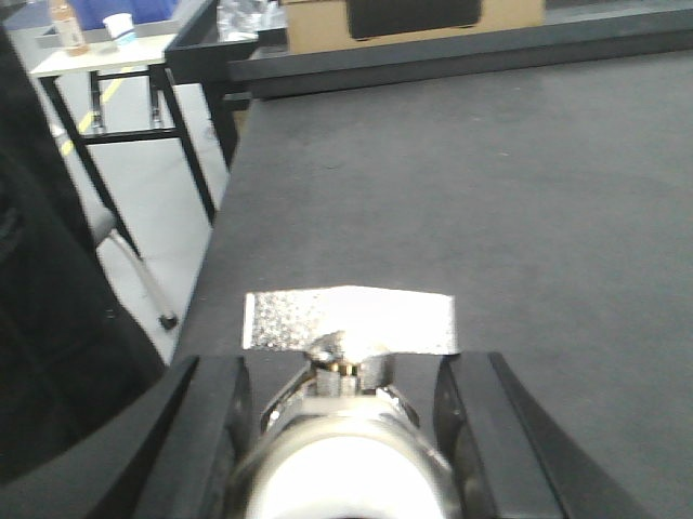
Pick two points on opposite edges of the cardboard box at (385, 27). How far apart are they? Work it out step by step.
Real size ≈ 41.3 cm
Edge pixels: (288, 27), (527, 27)
Size in pixels = 527 − 288 = 239 px
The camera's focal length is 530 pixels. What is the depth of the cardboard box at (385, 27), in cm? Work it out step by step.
Depth = focal length × real size / size in pixels = 530 × 41.3 / 239 = 91.6 cm
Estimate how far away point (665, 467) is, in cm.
40.8
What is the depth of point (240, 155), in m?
0.90
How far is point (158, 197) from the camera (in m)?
2.35
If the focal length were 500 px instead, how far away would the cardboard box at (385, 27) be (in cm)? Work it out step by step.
Depth = focal length × real size / size in pixels = 500 × 41.3 / 239 = 86.4 cm
